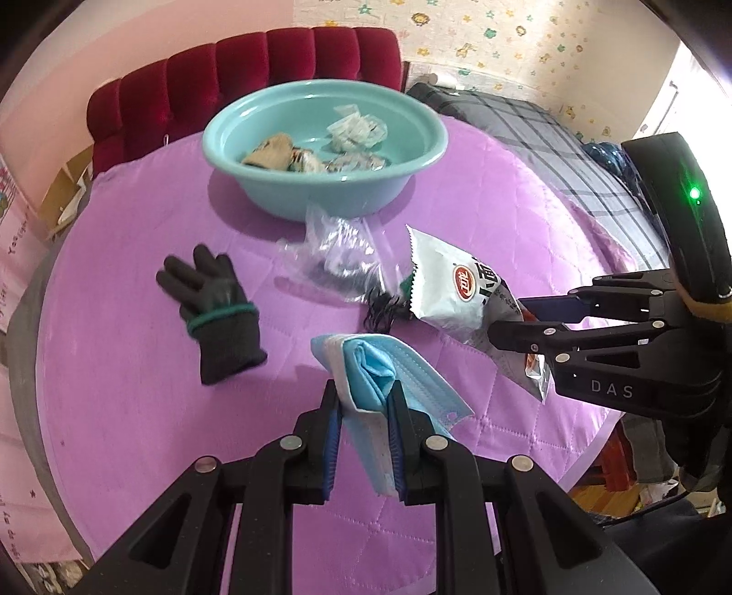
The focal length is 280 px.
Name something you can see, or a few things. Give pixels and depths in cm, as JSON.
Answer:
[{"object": "purple tabletop", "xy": [137, 412], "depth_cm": 18.3}]

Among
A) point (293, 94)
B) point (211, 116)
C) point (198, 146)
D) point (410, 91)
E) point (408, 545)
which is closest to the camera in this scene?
point (408, 545)

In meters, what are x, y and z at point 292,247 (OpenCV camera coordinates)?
(-0.050, -0.050, 0.195)

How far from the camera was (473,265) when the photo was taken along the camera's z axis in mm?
154

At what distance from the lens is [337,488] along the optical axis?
0.189 meters

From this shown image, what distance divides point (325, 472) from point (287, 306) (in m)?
0.198

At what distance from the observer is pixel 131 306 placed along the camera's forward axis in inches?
8.74

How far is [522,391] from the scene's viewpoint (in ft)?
0.771

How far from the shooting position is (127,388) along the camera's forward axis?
0.621 feet

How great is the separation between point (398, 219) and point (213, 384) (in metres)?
0.258

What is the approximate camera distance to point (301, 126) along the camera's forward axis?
13.24 inches

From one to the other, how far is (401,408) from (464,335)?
8.8cm

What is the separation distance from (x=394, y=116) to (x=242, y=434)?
408mm

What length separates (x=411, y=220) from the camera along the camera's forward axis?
1.015ft

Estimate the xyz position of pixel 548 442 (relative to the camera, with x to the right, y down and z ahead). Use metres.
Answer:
(0.189, 0.126, 0.215)

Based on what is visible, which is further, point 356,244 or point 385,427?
point 356,244

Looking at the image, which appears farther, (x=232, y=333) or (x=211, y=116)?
(x=211, y=116)

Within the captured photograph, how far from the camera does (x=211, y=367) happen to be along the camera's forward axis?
0.628ft
